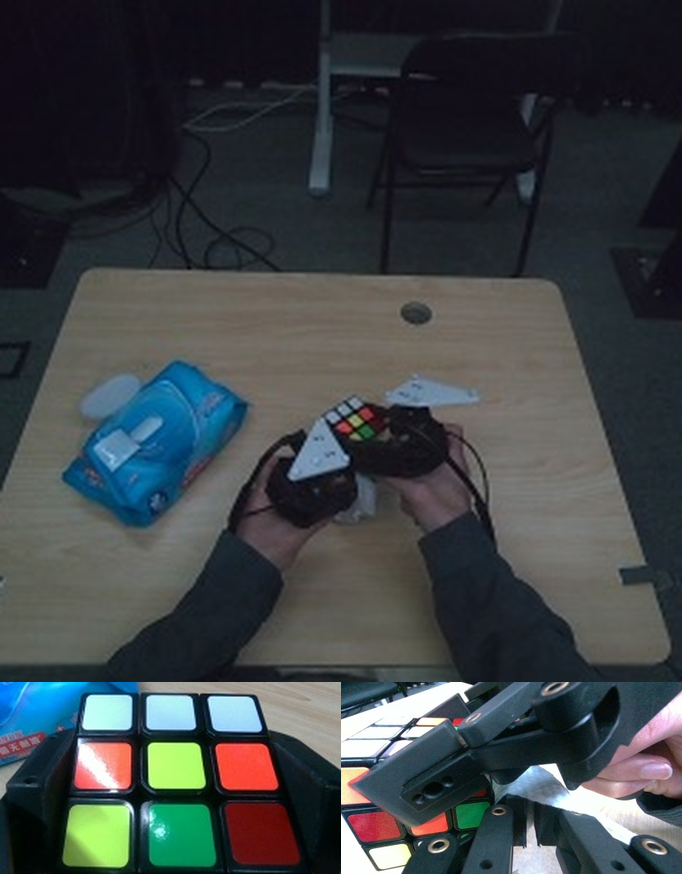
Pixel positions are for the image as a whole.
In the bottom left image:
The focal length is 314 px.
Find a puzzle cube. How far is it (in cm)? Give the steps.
Pixel: (176, 788)
Endpoints: (66, 800), (289, 804)
Size in the image = sqrt((289 - 66)^2 + (804 - 800)^2) = 223 px
True size ≈ 5.0 cm
Distance from the camera = focal length * true size / size in the image = 314 * 5.0 / 223 = 7.0 cm
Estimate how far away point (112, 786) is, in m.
0.070
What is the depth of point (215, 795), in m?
0.070
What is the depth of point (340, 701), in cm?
25.1
